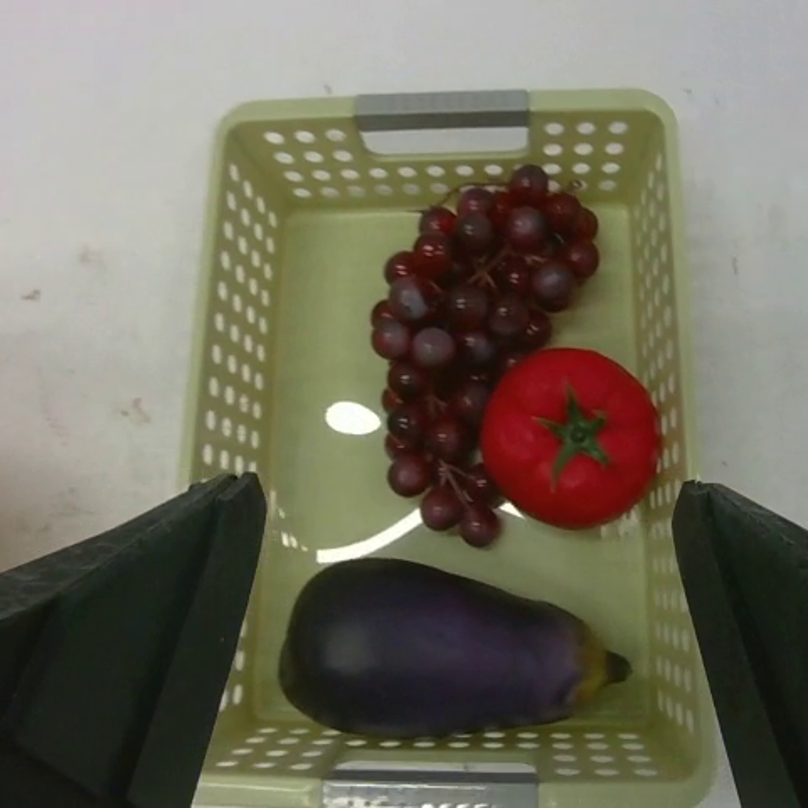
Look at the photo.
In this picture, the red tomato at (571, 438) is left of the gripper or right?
right
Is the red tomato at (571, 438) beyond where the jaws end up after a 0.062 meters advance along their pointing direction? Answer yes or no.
yes
